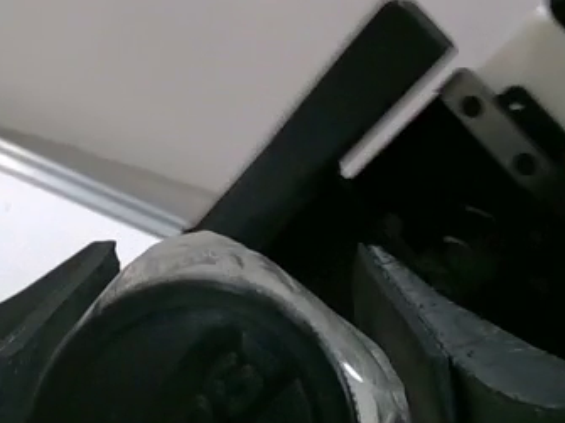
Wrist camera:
Point (41, 36) has a depth from the camera of 73.8 centimeters.
Ranking point (471, 24) and point (167, 322) by depth, the farther comes out as point (471, 24).
Along the camera's viewing axis, point (476, 258) is 17.6 centimeters out.
For point (430, 391) versus point (80, 179), the deeper object is point (80, 179).
Point (71, 263) has a depth from the camera of 12.8 centimeters.
